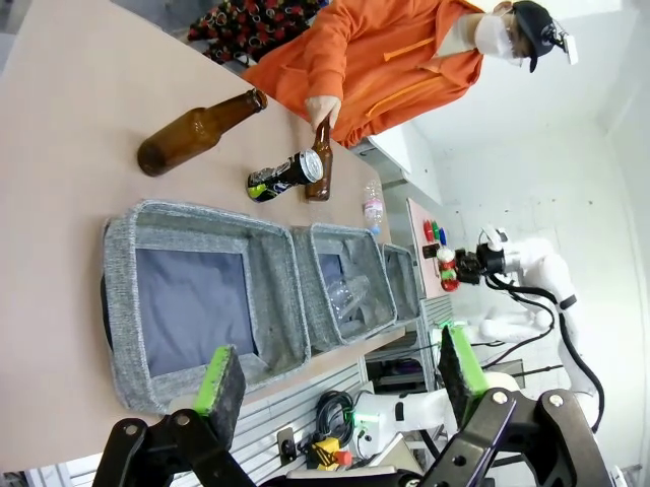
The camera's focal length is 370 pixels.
Question: Work out whether point (56, 228) or point (629, 108) is the more distant one.
Answer: Point (629, 108).

Question: What's the depth of point (323, 73) in this frame? No need to be exact.
Answer: 0.73 m.

Question: Does point (633, 350) appear deeper in the image than point (109, 164)? Write 1 for yes and 0 for no.
Answer: 1

Question: In terms of distance to the camera, which is greater: point (233, 118) or point (15, 354)?
Answer: Point (233, 118).

Question: I'm wondering how far point (323, 73) is from point (109, 164). No need to be exact.
Answer: 0.51 m.

